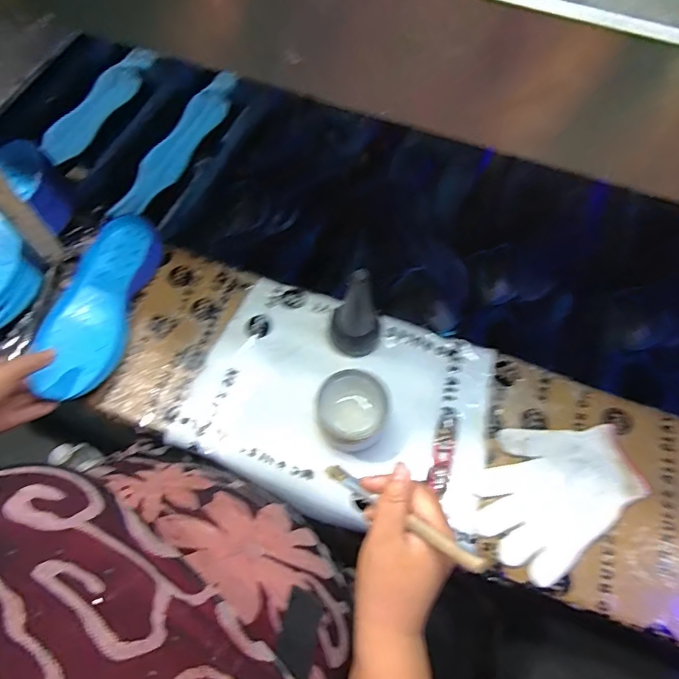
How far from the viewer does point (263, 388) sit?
586 mm

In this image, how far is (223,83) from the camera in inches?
34.46

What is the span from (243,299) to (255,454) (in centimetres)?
20.8

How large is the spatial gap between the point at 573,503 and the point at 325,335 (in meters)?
0.346

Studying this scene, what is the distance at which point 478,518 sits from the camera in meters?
0.532

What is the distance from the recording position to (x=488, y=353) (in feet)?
2.021

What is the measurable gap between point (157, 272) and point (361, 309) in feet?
0.948

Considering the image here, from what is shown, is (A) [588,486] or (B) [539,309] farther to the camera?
(B) [539,309]

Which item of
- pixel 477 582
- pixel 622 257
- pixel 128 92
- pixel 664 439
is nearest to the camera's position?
pixel 664 439

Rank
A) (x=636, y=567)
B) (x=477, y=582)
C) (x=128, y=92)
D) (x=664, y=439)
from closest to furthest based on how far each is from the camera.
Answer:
1. (x=636, y=567)
2. (x=664, y=439)
3. (x=477, y=582)
4. (x=128, y=92)

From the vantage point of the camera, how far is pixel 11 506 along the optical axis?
0.253 meters

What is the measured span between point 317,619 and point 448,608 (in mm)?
395

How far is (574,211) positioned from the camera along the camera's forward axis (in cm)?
71.7

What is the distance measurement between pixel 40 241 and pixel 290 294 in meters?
0.302

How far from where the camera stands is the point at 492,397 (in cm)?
59.4

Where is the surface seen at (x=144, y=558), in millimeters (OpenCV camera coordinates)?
(-109, 123, 270)

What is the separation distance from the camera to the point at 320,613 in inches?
14.24

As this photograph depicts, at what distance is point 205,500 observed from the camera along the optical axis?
0.394m

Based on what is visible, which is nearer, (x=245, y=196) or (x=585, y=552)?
(x=585, y=552)

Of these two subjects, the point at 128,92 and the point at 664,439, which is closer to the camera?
the point at 664,439

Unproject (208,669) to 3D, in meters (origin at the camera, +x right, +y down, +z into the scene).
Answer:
(-0.064, 0.163, 0.237)

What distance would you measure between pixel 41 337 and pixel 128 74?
58.5 centimetres

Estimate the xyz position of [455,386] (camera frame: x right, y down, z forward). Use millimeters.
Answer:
(143, 58, 598)
